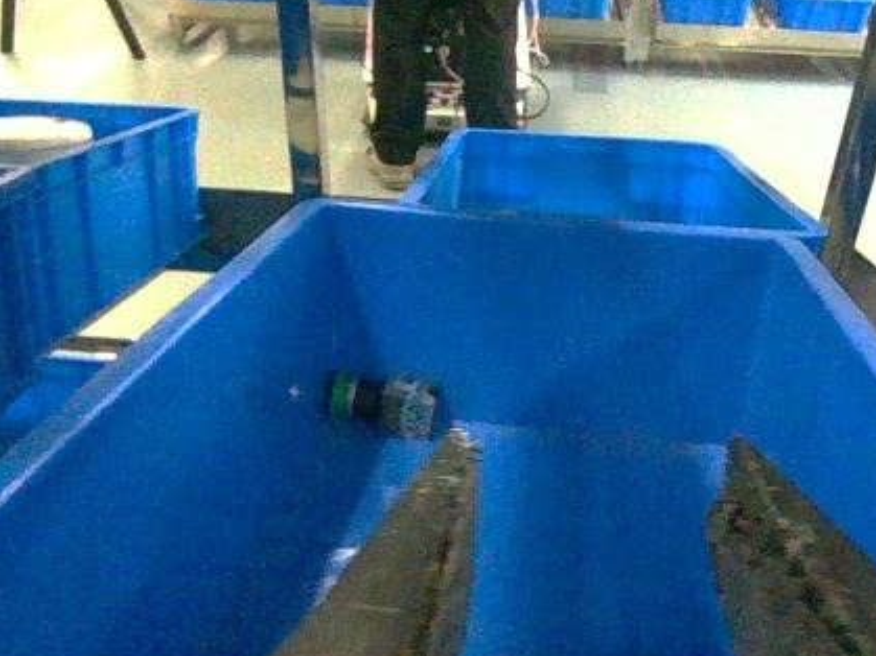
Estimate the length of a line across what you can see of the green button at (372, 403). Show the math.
Actual size: about 8.3 cm
Edge pixels: (327, 399), (437, 411)
Size in pixels = sqrt((437 - 327)^2 + (411 - 399)^2) = 111 px
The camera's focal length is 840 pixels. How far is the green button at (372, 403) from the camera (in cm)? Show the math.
Depth = focal length * actual size / size in pixels = 840 * 8.3 / 111 = 62.8 cm
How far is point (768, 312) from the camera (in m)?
0.595
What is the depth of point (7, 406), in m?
0.681
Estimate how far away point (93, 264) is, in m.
0.807
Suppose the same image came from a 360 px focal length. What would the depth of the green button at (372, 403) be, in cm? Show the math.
Depth = focal length * actual size / size in pixels = 360 * 8.3 / 111 = 26.9 cm
